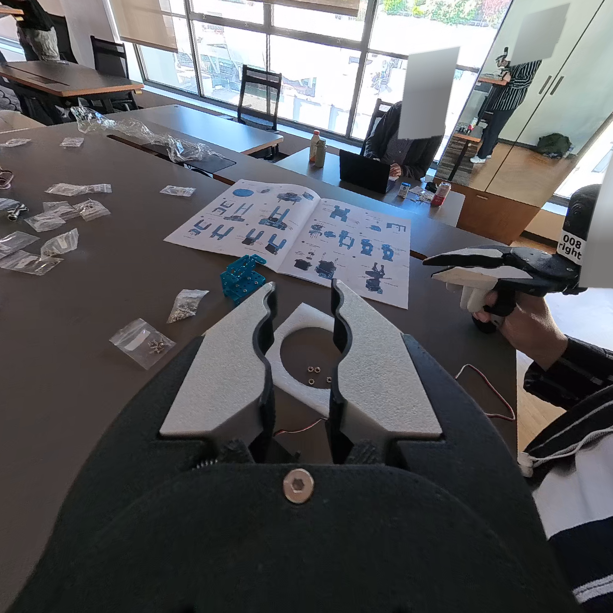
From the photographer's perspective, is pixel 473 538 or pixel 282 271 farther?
pixel 282 271

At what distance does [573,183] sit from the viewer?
2573 millimetres

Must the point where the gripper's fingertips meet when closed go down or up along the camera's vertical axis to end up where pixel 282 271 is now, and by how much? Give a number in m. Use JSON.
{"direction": "up", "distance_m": 0.042}

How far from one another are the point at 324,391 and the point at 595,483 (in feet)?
0.712

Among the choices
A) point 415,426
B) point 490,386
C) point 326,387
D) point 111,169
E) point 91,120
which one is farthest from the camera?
point 91,120

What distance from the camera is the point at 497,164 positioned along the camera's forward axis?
7.399ft

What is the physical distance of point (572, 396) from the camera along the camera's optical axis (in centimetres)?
32.2

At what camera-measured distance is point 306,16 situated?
9.080ft

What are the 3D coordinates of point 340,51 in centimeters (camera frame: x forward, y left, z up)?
(281.0, -37.5, 278.9)

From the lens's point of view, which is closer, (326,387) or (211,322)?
(326,387)

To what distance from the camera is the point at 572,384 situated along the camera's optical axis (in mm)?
317

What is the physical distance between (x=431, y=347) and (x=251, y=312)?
30.9 cm

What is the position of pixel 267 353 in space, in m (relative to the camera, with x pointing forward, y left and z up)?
(0.298, 0.045, -0.055)

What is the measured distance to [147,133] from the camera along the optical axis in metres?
0.731

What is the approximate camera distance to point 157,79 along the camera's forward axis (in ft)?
13.465

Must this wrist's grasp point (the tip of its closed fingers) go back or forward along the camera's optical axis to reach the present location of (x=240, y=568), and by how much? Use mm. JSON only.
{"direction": "back", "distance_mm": 112}

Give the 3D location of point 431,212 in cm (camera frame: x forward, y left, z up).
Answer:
(149.3, -72.7, 54.6)

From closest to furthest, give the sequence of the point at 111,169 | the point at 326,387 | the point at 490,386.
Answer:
1. the point at 326,387
2. the point at 490,386
3. the point at 111,169

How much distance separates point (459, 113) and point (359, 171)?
5.776 feet

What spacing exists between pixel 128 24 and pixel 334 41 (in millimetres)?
3110

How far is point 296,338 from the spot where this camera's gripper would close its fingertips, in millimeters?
186

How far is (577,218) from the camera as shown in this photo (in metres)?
0.279

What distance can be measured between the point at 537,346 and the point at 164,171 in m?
0.784

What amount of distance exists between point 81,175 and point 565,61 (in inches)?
114.36

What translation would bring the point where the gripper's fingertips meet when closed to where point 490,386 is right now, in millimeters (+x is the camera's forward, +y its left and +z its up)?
(160, -224, -112)

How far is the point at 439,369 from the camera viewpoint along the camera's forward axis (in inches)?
3.15

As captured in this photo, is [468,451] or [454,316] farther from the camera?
[454,316]
